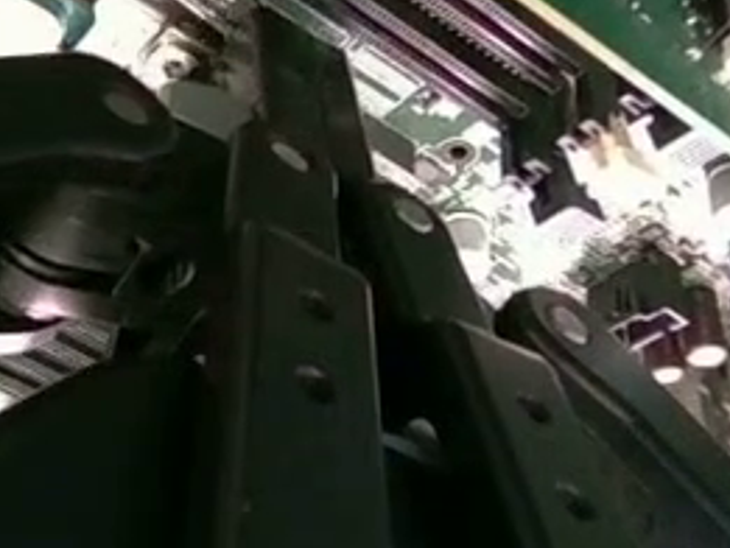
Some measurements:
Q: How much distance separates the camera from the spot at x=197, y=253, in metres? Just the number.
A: 0.106
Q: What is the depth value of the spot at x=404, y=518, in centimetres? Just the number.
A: 8.7
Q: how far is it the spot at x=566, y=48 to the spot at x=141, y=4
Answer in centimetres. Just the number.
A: 5.7
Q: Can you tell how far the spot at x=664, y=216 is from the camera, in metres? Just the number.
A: 0.181
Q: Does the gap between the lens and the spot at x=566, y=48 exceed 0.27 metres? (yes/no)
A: No.
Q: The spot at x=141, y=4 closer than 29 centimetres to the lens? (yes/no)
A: Yes.
